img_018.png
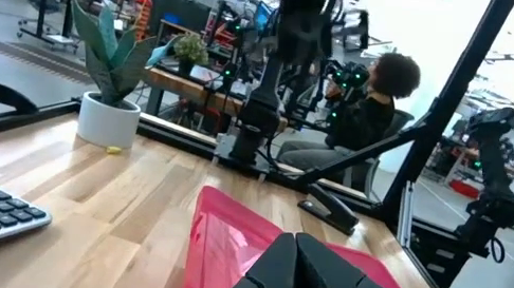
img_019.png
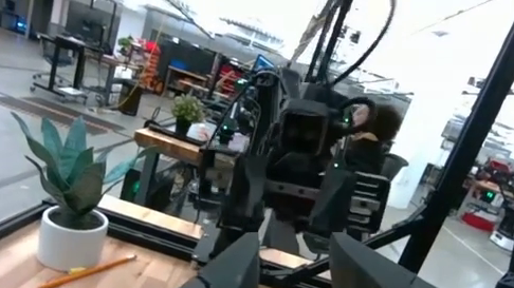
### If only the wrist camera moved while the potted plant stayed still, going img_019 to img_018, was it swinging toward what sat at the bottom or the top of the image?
the bottom

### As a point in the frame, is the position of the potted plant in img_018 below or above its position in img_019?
above

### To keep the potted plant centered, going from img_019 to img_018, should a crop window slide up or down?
up

